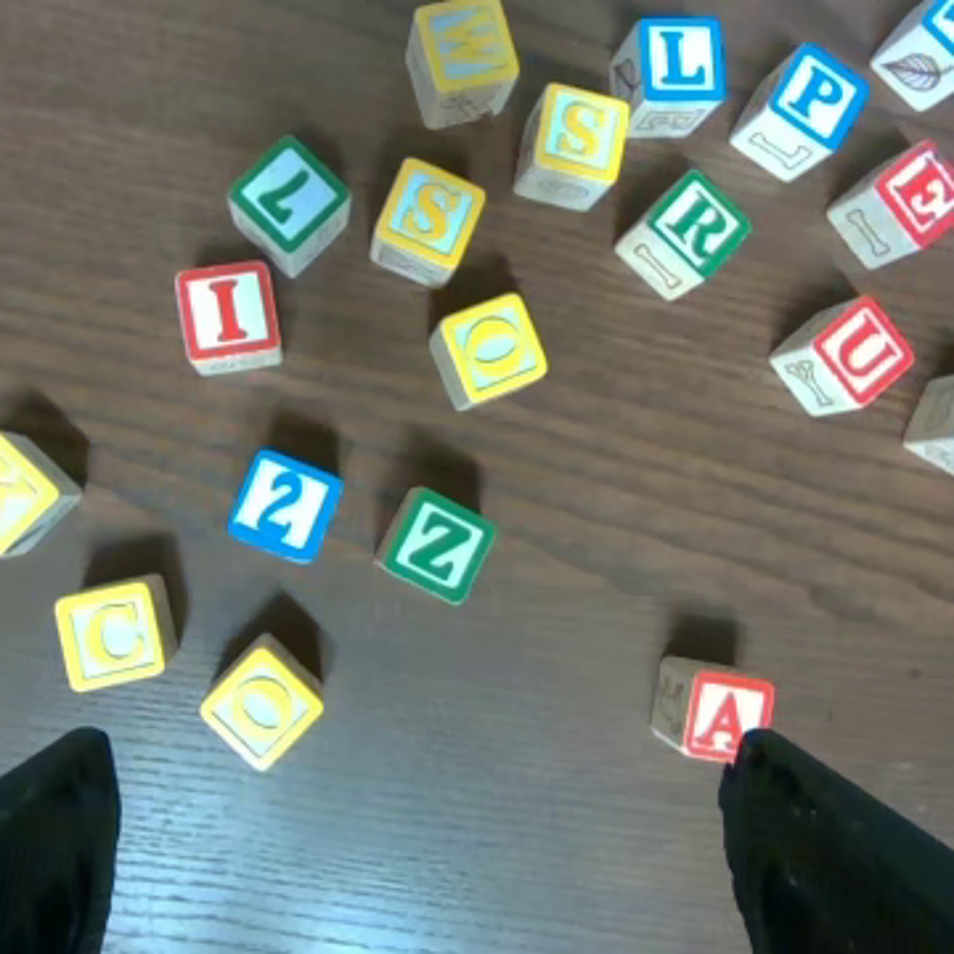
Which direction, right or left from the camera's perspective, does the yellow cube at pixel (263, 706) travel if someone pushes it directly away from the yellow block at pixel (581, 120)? left
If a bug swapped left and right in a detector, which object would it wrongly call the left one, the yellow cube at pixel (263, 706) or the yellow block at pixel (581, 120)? the yellow block
